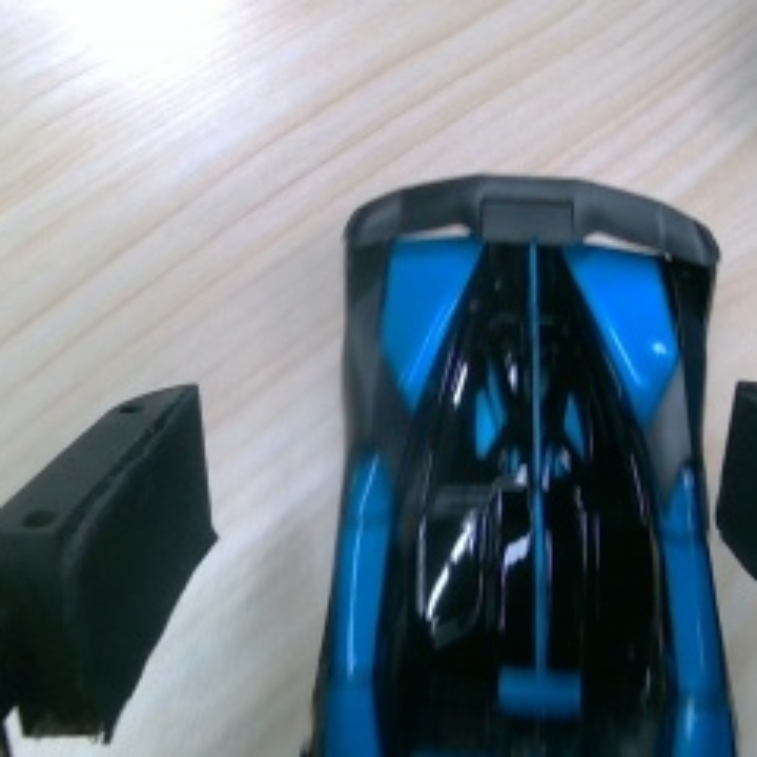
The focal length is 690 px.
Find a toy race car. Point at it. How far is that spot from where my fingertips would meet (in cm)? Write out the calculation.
Where the fingertips would meet: at (456, 424), depth: about 11.4 cm
Toy race car: at (525, 638), depth: about 9.7 cm
Forward = object depth - fingertip depth = 9.7 - 11.4 = -1.7 cm
Right of the fingertips: about 0.8 cm
Down from the fingertips: about 2.9 cm
Distance = sqrt(forward^2 + right^2 + down^2) = sqrt((-1.7)^2 + 0.8^2 + 2.9^2) = 3.5 cm
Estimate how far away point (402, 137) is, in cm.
17.7
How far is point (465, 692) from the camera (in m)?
0.103
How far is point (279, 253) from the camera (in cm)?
16.3
